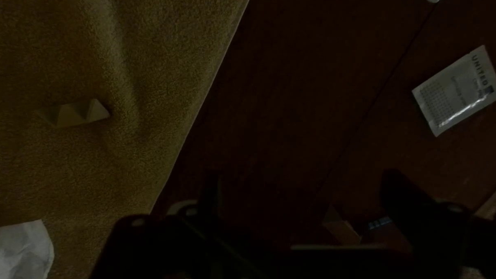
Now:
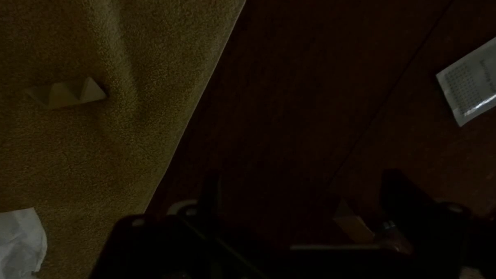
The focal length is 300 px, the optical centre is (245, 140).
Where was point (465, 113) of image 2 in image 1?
[440, 125]
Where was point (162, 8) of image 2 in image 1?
[161, 35]
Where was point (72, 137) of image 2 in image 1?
[78, 153]
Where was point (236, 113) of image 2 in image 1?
[230, 128]
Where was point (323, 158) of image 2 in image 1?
[312, 168]
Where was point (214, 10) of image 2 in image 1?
[209, 36]
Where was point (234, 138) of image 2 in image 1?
[229, 151]
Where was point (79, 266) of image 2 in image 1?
[84, 274]
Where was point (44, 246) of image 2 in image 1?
[51, 256]
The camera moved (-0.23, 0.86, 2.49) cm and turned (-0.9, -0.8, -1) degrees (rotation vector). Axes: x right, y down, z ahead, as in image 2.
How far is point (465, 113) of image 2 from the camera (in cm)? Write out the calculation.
In image 1: (440, 125)
Lens distortion: small
Without the rotation = (440, 125) rotated by (0.9, 0.8, 1) degrees = (446, 124)
Shift in x = 446 - 465 = -19 px
Pixels from centre = 446 - 245 = 201 px
Depth = (focal length * move right - pixels from centre * move ahead) / shift = (300 * (-0.23) - 201 * 2.49) / (-19) = (-69 - 500.49) / (-19) = -569.49 / (-19) = 30.0 cm
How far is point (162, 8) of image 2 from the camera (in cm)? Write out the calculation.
In image 1: (161, 35)
Lens distortion: small
Without the rotation = (161, 35) rotated by (0.9, 0.8, 1) degrees = (167, 29)
Shift in y = 29 - 8 = 21 px
Pixels from centre = 29 - 140 = -111 px
Depth = (focal length * move down - pixels from centre * move ahead) / shift = (300 * 0.86 - (-111) * 2.49) / 21 = (258 - (-276.39)) / 21 = 534.39 / 21 = 25.4 cm
